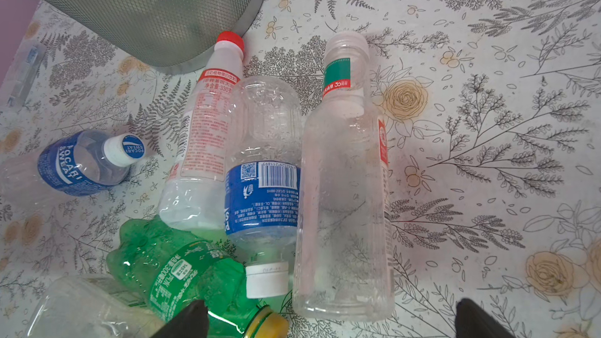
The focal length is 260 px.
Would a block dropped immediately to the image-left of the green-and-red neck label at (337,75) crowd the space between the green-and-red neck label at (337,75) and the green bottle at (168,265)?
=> Yes
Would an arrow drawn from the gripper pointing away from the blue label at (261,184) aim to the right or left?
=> Right
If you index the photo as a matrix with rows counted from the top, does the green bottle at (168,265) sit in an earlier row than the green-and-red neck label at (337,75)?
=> No
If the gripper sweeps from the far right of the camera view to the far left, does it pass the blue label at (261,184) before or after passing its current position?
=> After
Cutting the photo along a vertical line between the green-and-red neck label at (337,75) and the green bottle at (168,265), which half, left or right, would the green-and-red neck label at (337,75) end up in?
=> Right
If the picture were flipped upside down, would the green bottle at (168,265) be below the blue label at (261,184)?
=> No
